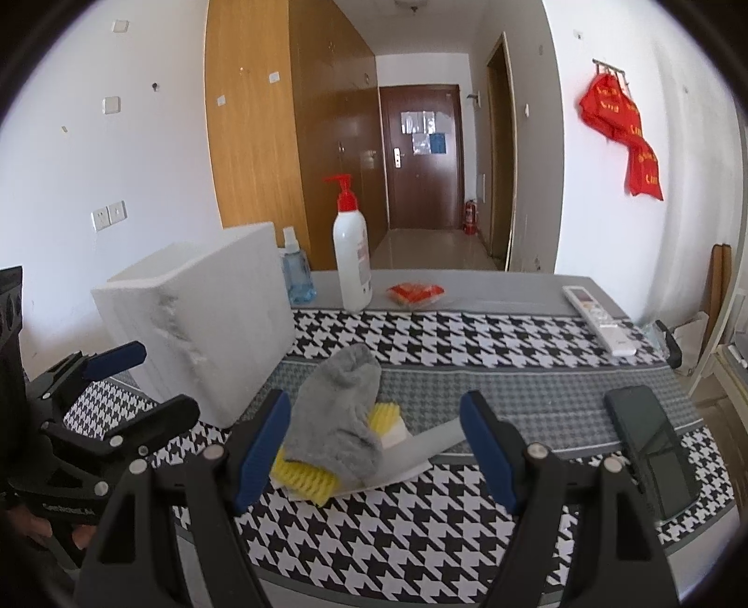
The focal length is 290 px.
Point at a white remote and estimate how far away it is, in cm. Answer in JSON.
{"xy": [600, 318], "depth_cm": 32.1}
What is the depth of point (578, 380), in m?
0.26
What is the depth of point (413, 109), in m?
2.93
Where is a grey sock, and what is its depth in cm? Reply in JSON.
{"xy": [337, 416], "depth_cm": 21.8}
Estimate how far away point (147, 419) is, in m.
0.09
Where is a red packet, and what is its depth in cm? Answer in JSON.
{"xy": [415, 292], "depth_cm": 41.9}
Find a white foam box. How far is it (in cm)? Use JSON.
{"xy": [205, 318], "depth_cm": 21.2}
